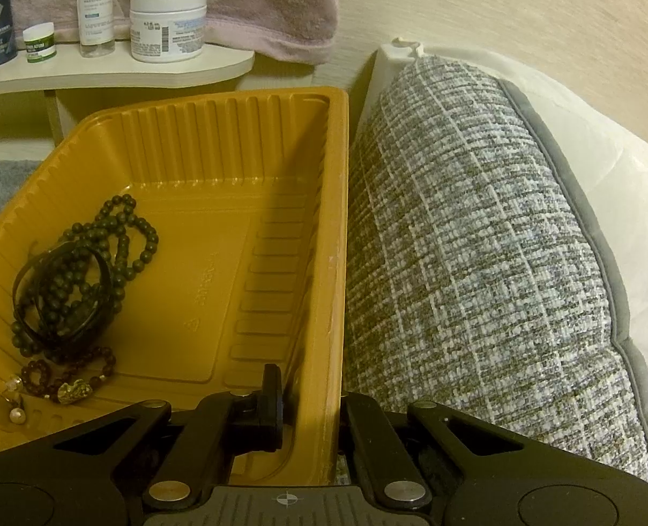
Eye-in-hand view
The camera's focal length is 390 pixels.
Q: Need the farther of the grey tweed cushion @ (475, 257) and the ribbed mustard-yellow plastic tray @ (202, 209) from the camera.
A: the ribbed mustard-yellow plastic tray
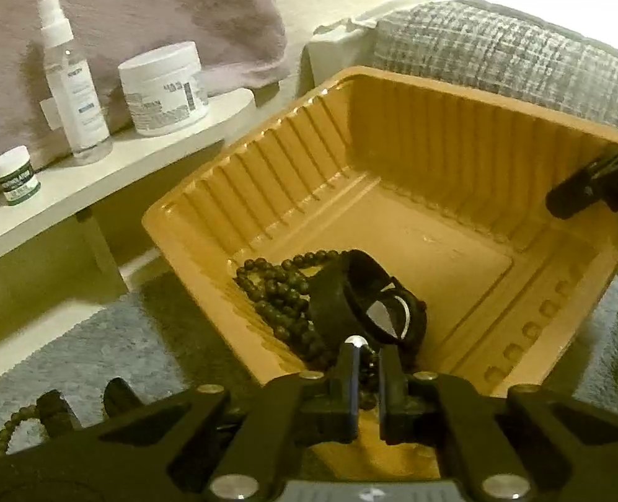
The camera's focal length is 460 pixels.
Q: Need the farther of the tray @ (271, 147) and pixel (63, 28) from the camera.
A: the tray @ (271, 147)
